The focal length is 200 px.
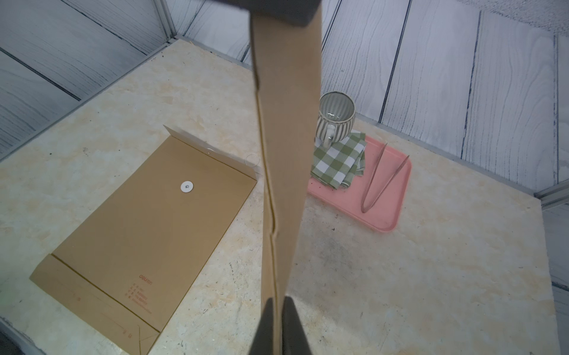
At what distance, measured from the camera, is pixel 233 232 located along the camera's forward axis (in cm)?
38.4

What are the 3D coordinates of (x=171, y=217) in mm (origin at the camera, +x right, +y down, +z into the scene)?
(-211, 54, 386)

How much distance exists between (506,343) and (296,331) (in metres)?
0.518

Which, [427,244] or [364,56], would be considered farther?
[364,56]

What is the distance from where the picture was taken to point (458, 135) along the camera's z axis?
1.630ft

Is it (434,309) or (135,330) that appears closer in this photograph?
(135,330)

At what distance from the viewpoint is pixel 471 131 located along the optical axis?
1.573 ft

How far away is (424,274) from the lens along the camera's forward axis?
382 mm

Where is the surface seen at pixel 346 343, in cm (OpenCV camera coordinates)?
(10.7, 23.5, 32.3)

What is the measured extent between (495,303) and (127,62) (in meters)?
1.041

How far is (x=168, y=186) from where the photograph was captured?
0.413 m

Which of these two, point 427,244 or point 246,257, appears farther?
point 427,244

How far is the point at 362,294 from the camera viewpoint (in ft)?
1.167

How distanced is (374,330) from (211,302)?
27.7cm

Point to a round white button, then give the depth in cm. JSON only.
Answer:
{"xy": [187, 187], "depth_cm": 41.5}

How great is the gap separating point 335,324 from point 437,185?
0.385 meters

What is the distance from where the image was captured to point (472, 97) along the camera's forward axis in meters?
0.443

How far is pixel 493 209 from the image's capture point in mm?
462

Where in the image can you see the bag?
[286,123]
